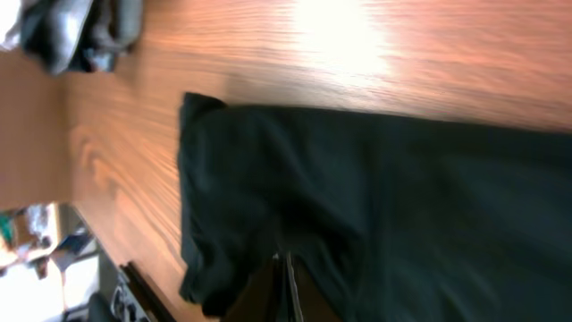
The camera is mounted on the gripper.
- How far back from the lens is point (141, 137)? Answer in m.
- Approx. 0.394 meters
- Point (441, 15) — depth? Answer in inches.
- Approx. 5.5 inches
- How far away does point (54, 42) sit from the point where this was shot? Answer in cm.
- Approx. 33.4 centimeters
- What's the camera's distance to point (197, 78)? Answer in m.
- Approx. 0.287 meters
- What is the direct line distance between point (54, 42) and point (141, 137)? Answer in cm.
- Approx. 14.2 centimeters
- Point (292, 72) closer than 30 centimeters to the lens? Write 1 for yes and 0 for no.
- 1
